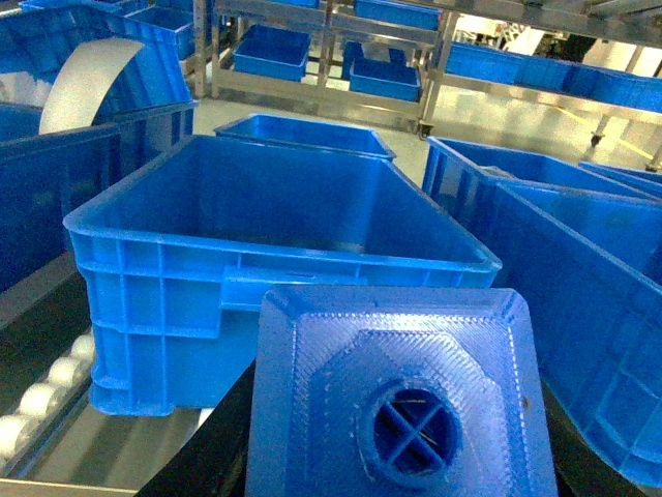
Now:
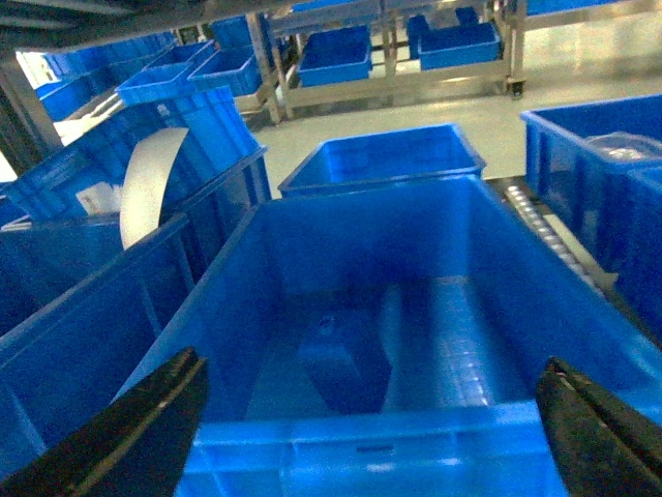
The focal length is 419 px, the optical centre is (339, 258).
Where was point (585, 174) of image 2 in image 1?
[466, 188]
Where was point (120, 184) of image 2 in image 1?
[47, 79]
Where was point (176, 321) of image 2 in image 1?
[123, 183]
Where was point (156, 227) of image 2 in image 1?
[89, 125]
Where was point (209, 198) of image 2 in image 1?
[138, 124]
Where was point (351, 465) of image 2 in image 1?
[280, 280]
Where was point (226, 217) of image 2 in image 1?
[147, 151]
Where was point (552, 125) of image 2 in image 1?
[450, 148]
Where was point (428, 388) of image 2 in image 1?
hidden
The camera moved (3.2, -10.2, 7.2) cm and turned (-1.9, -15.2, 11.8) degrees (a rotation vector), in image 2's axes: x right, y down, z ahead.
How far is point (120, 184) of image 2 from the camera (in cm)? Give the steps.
Same point in image 1: (47, 79)
Lens distortion: small
With the camera's turn undone = (47, 79) rotated by (1.9, 15.2, -11.8) degrees = (160, 134)
Disparity in y = 134 - 184 = -50 px
Pixels from centre = 134 - 258 = -124 px
Depth = (focal length * move down - pixels from centre * move ahead) / disparity = (419 * (-10.2) - (-124) * 7.2) / (-50) = (-4273.8 - (-892.8)) / (-50) = -3381 / (-50) = 67.6 cm
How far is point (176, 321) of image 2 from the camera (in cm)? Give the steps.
Same point in image 1: (123, 183)
Lens distortion: small
With the camera's turn undone = (123, 183) rotated by (1.9, 15.2, -11.8) degrees = (237, 207)
Disparity in y = 207 - 321 = -114 px
Pixels from centre = 207 - 258 = -51 px
Depth = (focal length * move down - pixels from centre * move ahead) / disparity = (419 * (-10.2) - (-51) * 7.2) / (-114) = (-4273.8 - (-367.2)) / (-114) = -3906.6 / (-114) = 34.3 cm
